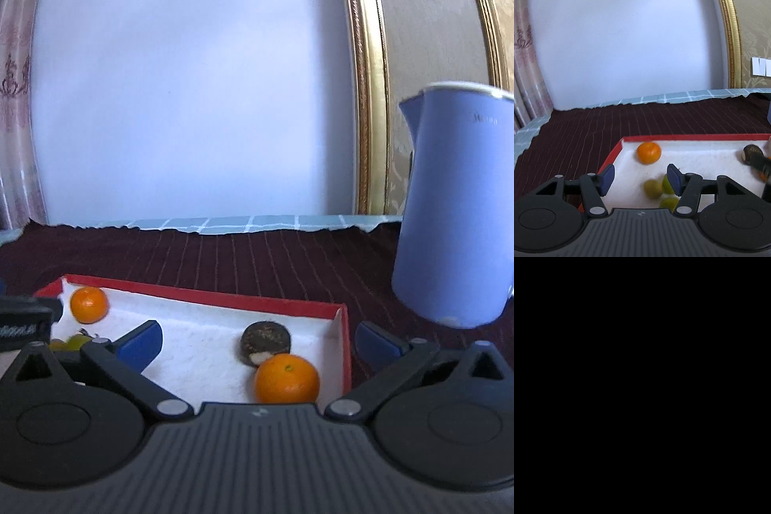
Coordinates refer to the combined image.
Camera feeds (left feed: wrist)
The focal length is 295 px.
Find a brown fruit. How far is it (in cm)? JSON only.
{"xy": [266, 342], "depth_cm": 21.0}
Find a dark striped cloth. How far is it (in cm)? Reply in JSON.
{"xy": [269, 261], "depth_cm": 39.6}
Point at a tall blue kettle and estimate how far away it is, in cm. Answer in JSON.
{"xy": [467, 214], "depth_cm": 21.1}
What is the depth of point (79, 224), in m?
0.994
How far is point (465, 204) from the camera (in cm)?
21.1
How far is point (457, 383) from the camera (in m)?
0.056
